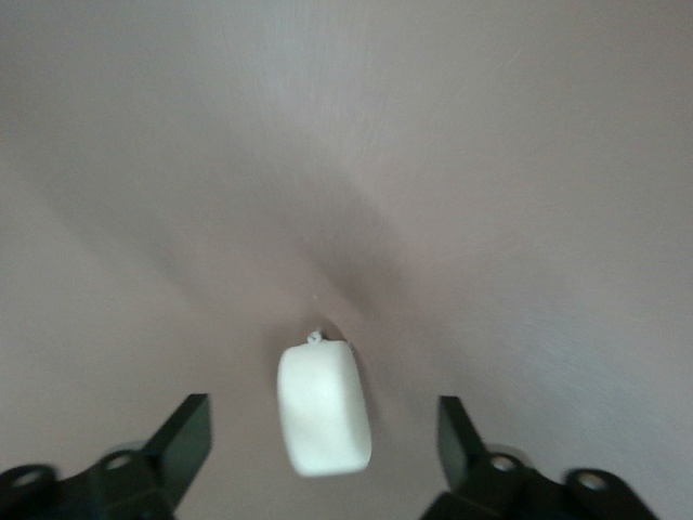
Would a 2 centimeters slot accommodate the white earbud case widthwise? No
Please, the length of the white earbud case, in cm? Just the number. 6.9
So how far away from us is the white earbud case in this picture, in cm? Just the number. 19.7
